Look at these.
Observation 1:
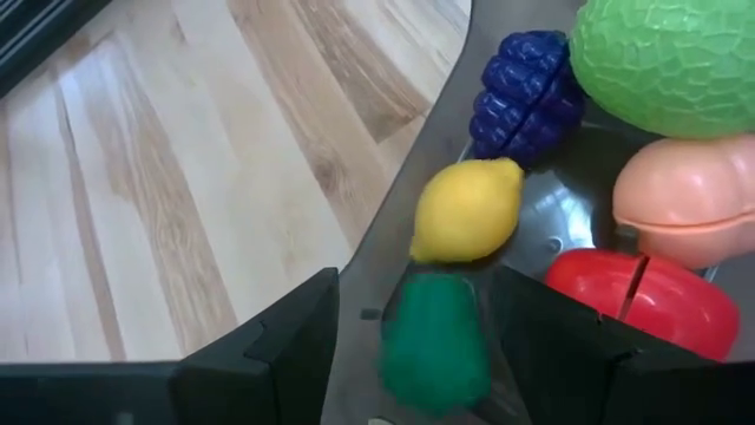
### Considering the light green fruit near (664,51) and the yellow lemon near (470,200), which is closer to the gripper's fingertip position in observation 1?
yellow lemon

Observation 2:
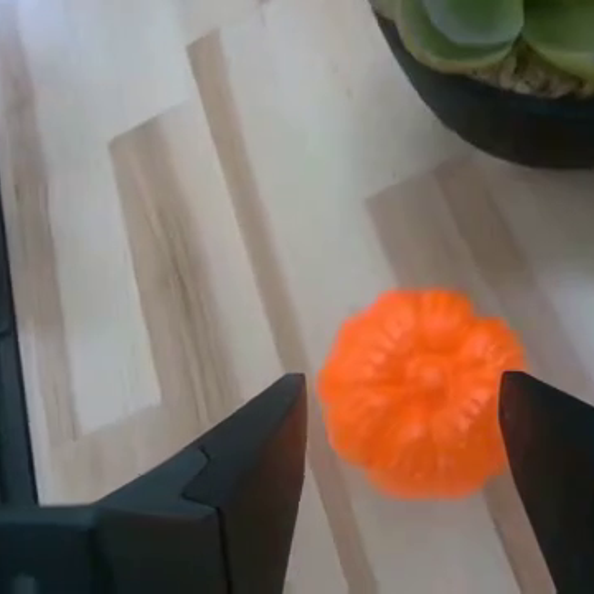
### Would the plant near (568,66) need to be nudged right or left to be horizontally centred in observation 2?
left

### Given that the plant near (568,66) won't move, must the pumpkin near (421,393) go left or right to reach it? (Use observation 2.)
right

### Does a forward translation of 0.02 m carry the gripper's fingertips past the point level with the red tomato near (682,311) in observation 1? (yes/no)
Yes

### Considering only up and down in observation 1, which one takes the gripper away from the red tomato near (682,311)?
up

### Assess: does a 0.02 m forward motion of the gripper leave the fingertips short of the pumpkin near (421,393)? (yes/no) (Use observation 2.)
No

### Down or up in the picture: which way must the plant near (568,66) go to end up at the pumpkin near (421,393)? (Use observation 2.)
down

